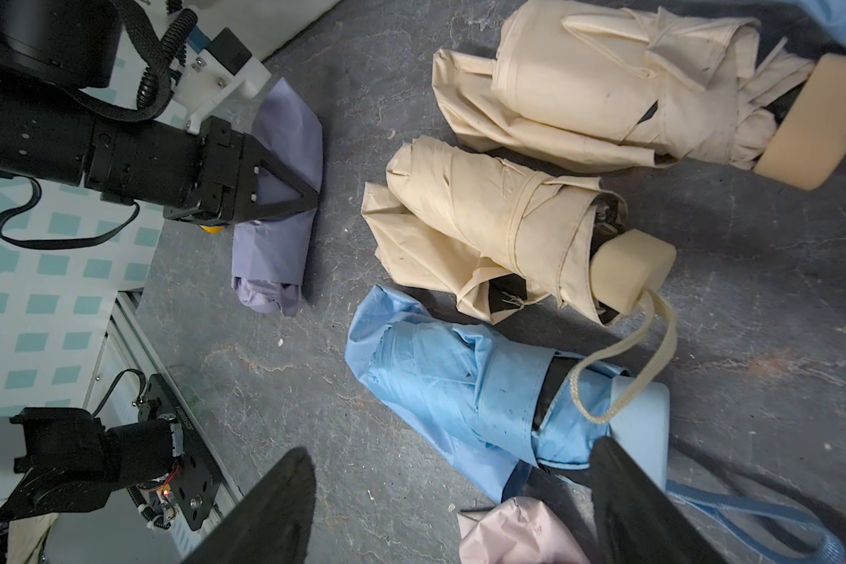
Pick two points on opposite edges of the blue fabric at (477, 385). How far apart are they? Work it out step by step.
True span ≈ 17.0 cm
Edges: (372, 290), (570, 468)
Span in pixels = √((570 - 372)² + (468 - 290)²) = 266 px
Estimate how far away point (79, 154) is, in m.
0.235
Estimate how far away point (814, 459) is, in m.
0.167
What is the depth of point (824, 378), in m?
0.168
